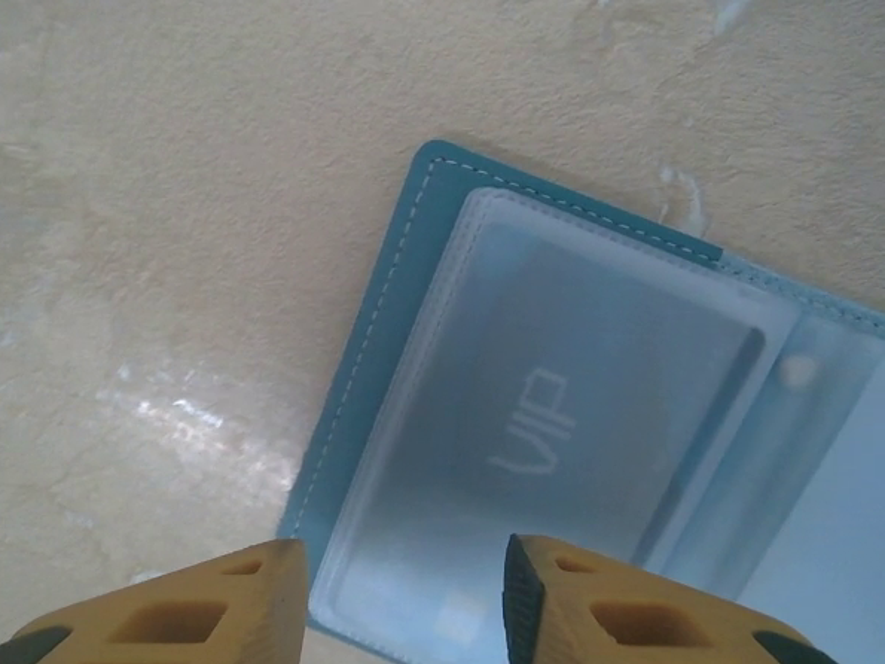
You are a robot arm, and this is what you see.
In a mirror-image copy of this photo, is the grey card at (588, 402) to the left or right of the wallet at (365, 337)?
left
Suppose a robot labels objects in order along a horizontal pass, and the wallet at (365, 337) gets a later label than the grey card at (588, 402). Did it start at the right or left?
right
